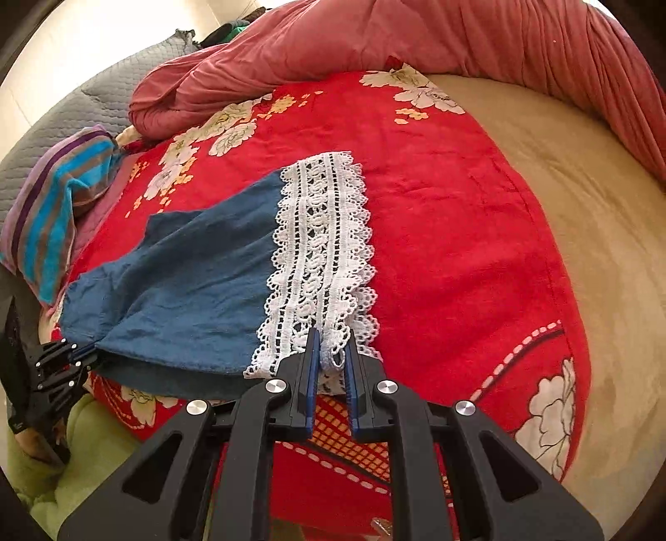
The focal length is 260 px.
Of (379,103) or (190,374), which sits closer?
(190,374)

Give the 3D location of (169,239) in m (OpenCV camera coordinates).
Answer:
(-0.172, -0.036, 0.232)

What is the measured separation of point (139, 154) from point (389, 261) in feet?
3.219

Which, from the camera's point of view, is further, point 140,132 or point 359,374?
point 140,132

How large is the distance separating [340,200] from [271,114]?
1.182 ft

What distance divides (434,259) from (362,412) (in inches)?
4.65

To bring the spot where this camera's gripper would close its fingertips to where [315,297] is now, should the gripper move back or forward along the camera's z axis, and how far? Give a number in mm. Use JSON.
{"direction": "forward", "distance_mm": 25}

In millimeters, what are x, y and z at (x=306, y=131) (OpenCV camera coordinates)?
(-37, -216, 345)

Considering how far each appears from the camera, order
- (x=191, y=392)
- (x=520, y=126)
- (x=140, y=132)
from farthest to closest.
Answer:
1. (x=140, y=132)
2. (x=520, y=126)
3. (x=191, y=392)

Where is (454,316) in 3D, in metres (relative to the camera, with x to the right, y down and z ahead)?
(0.073, 0.025, 0.136)

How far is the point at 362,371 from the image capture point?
90 millimetres

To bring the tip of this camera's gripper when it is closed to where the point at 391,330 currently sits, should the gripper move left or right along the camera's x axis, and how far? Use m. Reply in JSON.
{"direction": "right", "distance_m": 0.034}

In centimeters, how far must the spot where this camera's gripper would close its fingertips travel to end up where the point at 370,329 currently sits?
2.2

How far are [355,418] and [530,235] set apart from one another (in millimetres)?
176

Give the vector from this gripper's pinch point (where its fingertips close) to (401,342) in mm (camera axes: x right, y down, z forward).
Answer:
(39, 3, 9)

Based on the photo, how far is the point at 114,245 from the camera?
1.247 ft

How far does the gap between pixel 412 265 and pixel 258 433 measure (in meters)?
0.136

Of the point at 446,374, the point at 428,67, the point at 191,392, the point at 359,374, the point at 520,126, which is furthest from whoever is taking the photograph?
the point at 428,67

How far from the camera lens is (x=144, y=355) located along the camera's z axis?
0.565 ft

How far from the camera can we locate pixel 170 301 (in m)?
0.211

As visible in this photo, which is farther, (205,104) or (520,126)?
(205,104)

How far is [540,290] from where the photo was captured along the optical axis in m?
0.126

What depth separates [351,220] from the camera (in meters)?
0.183

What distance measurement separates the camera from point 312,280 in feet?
0.540

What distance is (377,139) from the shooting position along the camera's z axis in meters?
0.261

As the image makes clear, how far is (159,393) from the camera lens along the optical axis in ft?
0.555

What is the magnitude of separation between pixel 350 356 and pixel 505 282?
113 mm
